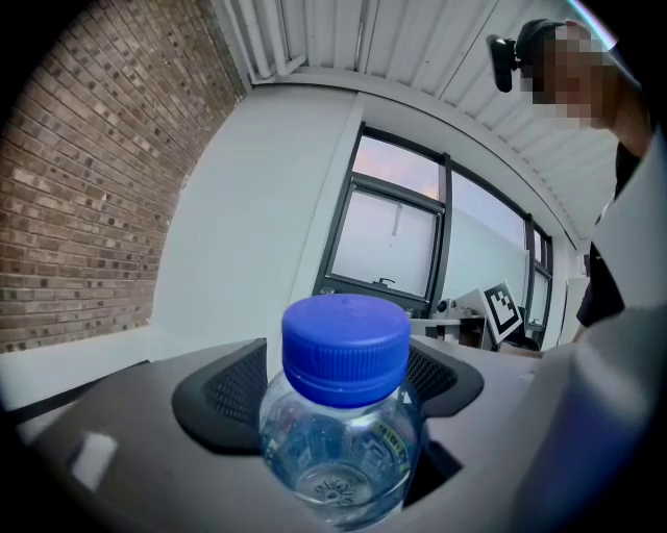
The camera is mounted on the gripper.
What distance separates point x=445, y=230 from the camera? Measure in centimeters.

113.2 cm from the camera.

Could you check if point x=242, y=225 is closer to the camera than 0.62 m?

No

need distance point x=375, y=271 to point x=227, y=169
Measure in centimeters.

~131.2 cm

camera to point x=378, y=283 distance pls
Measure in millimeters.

I'd estimate 1134 mm.

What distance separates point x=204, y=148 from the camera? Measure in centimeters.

I'd estimate 87.1 cm.

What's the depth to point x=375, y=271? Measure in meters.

The depth is 1.158 m.

